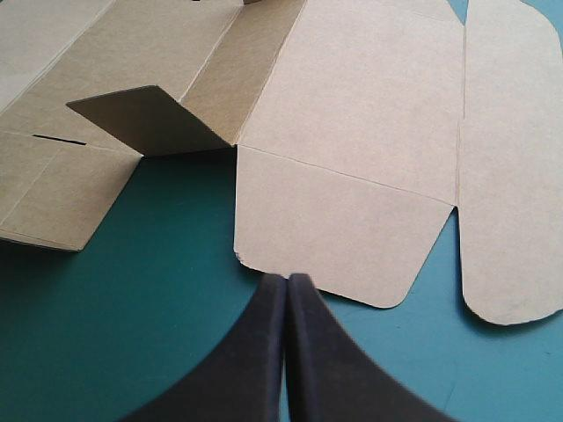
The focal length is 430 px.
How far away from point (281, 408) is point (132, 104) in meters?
0.226

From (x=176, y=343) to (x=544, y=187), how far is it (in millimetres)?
312

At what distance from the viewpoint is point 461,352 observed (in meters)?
0.281

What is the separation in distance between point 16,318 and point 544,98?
49.4 cm

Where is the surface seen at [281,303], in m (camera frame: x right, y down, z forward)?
(0.000, 0.026, 0.099)

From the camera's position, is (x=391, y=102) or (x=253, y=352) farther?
(x=391, y=102)

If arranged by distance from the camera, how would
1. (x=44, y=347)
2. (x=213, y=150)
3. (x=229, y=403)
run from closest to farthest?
(x=229, y=403) < (x=44, y=347) < (x=213, y=150)

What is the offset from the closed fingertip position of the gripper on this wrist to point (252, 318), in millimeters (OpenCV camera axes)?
(-7, -5, -30)

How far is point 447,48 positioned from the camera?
0.491 metres

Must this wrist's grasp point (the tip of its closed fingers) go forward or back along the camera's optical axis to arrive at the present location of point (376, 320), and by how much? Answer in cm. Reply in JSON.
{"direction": "forward", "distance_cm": 17.3}

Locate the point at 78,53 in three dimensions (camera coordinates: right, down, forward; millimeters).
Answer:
(-234, -159, 508)

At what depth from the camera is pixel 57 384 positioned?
10.79 inches

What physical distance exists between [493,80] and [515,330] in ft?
0.888

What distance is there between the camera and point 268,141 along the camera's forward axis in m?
0.399

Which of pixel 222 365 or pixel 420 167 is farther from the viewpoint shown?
pixel 420 167

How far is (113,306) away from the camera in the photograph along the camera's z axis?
0.307 m

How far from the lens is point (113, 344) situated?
29.0cm

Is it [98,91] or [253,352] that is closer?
[253,352]

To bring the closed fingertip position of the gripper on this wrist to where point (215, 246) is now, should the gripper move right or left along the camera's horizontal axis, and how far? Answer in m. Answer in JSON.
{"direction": "left", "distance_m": 0.052}

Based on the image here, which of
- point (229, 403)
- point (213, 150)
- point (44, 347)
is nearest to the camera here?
point (229, 403)

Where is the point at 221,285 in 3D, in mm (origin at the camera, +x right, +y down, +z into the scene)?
(-43, 69, 314)

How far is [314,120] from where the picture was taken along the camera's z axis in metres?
0.420

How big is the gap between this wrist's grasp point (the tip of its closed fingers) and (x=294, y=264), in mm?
198

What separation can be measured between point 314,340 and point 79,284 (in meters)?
0.282

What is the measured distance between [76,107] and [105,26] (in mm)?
265

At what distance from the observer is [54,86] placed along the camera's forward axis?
1.538 ft

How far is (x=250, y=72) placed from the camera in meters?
0.460
